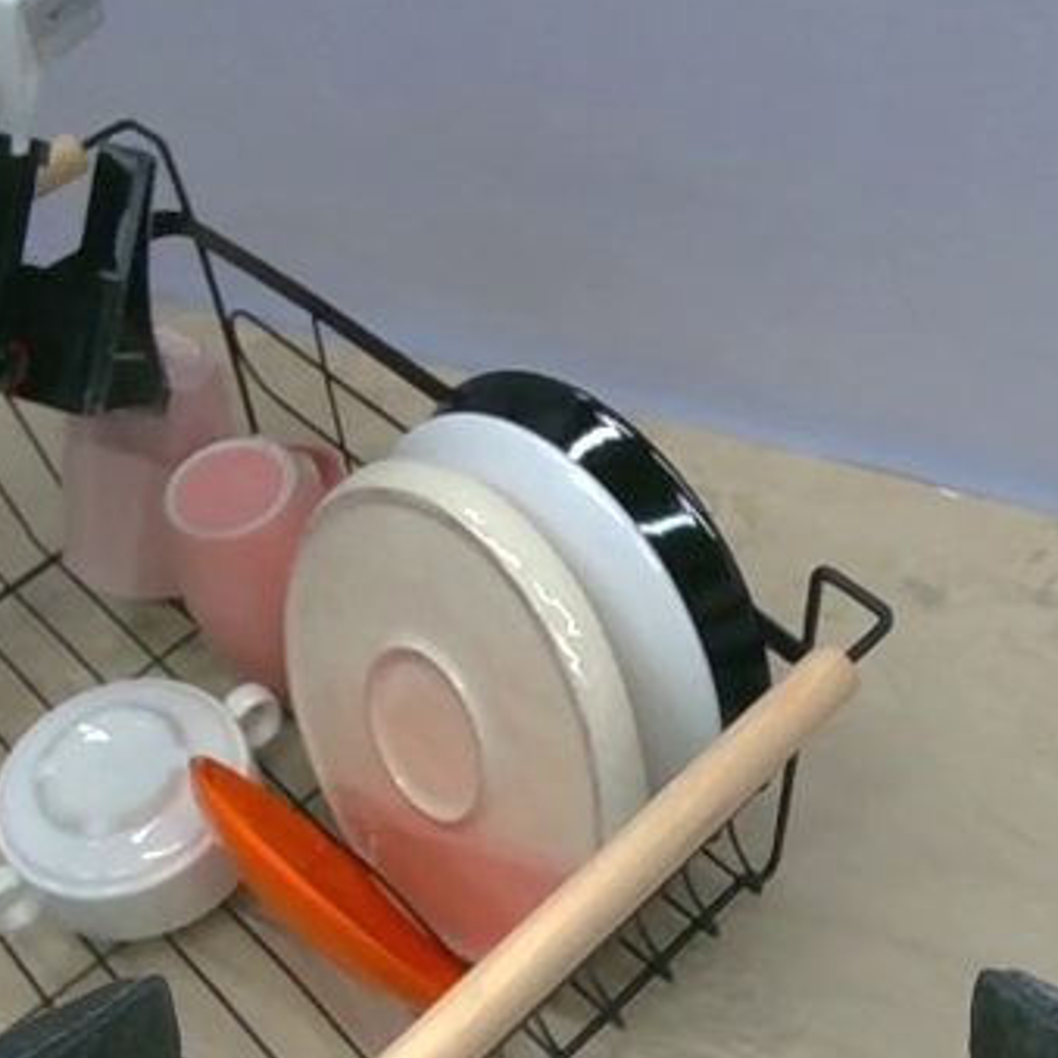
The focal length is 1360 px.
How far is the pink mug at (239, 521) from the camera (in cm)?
60.7
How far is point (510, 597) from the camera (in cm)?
46.3
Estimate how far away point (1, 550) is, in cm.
74.3
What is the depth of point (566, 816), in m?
0.472
